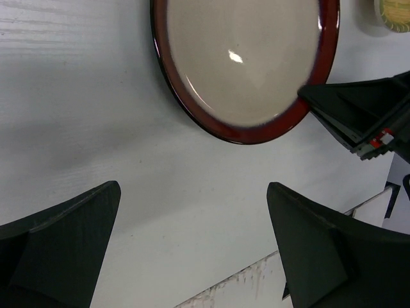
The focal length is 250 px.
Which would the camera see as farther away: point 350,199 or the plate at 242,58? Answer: point 350,199
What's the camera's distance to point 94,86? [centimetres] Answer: 17.8 cm
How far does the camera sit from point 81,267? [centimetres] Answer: 10.4 cm
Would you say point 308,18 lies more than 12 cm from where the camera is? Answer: yep
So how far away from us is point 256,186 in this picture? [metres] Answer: 0.313 m
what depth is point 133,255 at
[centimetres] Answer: 24.1 cm
